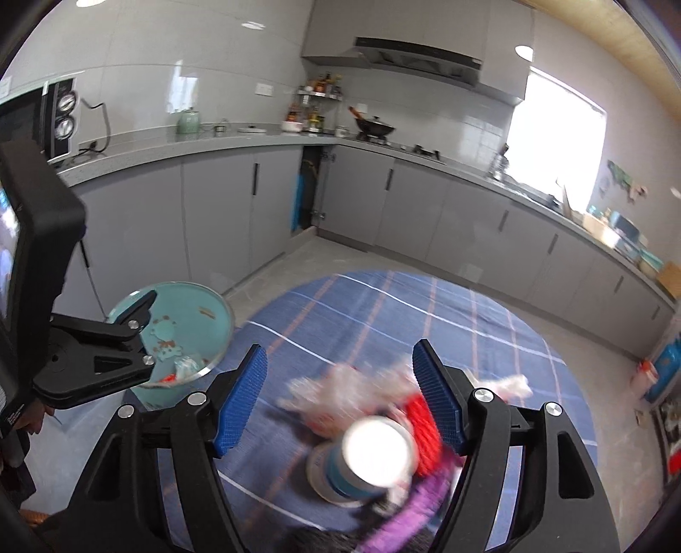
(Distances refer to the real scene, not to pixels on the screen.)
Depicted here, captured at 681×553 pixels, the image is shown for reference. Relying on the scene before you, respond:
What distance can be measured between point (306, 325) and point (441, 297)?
0.912 ft

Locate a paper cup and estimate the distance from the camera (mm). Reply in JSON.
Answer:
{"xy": [366, 464], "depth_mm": 140}

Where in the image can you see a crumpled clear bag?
[341,387]

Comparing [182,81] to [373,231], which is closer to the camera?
[182,81]

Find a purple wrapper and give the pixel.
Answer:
[409, 515]

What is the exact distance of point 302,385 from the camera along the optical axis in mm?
223

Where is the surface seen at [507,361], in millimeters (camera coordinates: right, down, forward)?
(290, 141, 363)

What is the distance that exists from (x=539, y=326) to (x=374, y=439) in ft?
6.867

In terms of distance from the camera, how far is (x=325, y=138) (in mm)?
1519

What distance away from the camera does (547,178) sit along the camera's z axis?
63.40 inches

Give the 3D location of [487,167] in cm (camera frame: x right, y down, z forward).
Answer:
(127.5, -94.3, 182.4)

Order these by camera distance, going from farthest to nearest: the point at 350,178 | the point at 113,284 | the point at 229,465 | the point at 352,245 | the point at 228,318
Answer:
1. the point at 352,245
2. the point at 350,178
3. the point at 113,284
4. the point at 228,318
5. the point at 229,465

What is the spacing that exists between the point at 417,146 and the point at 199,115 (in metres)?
1.480

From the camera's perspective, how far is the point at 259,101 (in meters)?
1.548

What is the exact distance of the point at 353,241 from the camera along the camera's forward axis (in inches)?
78.68

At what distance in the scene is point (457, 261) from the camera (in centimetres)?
175.3

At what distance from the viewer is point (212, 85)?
111.8 centimetres

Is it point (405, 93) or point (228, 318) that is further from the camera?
point (405, 93)

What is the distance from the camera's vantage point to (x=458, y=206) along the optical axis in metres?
1.578

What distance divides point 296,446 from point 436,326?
11.99 inches
